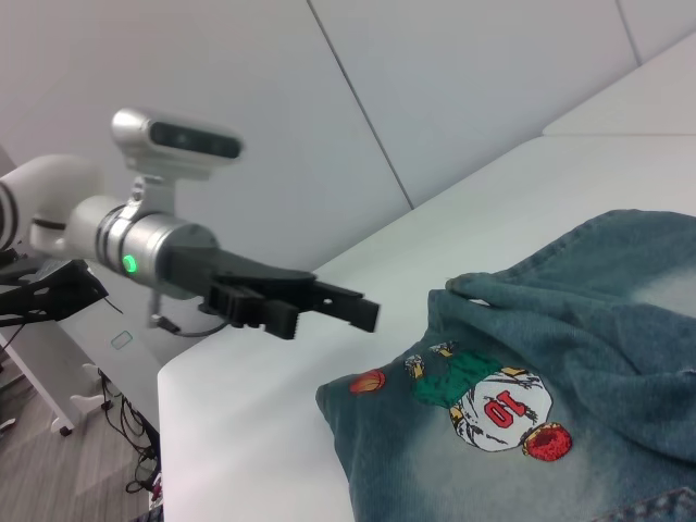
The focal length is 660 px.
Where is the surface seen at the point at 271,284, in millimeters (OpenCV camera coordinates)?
(-53, 14, 421)

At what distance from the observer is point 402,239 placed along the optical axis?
80.5cm

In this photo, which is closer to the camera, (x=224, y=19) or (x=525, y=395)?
(x=525, y=395)

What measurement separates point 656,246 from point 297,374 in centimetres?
32.4

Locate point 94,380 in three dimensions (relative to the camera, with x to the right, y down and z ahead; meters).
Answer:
(-1.102, 0.498, 2.808)

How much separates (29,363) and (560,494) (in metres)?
2.588

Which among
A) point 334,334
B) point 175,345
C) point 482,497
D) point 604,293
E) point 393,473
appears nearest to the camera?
point 482,497

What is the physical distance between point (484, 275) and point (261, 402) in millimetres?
231

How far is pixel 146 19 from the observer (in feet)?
2.414

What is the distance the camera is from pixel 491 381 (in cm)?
43.2

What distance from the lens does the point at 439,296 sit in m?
0.532

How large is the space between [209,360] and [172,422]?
0.112m

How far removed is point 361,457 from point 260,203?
0.476 meters

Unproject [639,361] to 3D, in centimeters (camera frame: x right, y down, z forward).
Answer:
(14.9, 5.2, 34.6)

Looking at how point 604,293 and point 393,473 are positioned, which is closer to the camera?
point 393,473

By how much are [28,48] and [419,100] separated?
1.506 feet

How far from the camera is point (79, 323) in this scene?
158.2 cm

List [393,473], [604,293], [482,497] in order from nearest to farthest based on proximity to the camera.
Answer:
[482,497], [393,473], [604,293]

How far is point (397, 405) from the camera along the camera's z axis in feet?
1.480

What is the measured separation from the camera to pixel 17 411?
3319 mm

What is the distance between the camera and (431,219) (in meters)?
0.819

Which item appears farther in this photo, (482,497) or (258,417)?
(258,417)

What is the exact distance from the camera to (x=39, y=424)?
2949 mm
